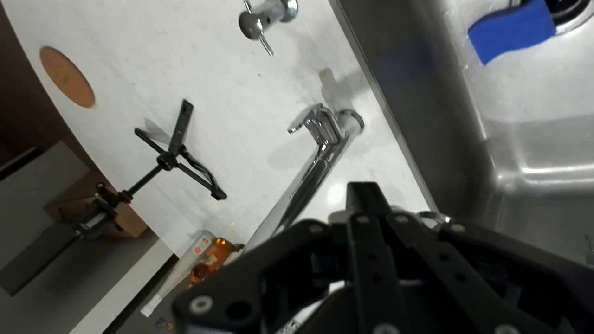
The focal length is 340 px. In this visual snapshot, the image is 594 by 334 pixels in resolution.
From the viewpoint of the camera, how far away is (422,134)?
1.911 feet

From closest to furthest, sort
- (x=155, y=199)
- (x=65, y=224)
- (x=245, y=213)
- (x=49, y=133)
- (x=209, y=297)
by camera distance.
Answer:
(x=209, y=297)
(x=245, y=213)
(x=155, y=199)
(x=65, y=224)
(x=49, y=133)

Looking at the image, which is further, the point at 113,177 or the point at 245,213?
the point at 113,177

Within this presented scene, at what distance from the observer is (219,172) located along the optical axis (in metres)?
0.86

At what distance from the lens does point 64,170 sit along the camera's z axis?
3520 millimetres

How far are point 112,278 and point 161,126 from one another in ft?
6.82

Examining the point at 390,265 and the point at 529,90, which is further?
the point at 529,90

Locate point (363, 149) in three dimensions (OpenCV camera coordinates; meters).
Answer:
(0.107, -0.031, 0.577)

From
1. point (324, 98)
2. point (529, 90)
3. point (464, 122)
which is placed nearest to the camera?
point (324, 98)

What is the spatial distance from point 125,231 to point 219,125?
2.38 meters

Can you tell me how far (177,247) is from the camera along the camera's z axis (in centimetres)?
144.2

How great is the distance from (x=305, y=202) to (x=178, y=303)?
0.36 m

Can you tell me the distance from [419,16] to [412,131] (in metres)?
0.21

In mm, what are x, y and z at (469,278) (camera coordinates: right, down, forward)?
(44, 29, 89)

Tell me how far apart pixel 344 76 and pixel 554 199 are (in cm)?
48.7

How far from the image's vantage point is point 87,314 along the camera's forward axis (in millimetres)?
2217

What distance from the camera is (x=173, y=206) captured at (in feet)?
3.83

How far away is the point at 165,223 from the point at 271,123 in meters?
0.88

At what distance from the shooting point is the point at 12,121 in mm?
4134

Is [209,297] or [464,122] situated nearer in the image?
[209,297]

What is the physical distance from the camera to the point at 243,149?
29.22 inches

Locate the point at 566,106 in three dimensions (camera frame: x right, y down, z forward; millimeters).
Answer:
(471, -107, 603)

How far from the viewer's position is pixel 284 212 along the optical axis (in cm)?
42.1
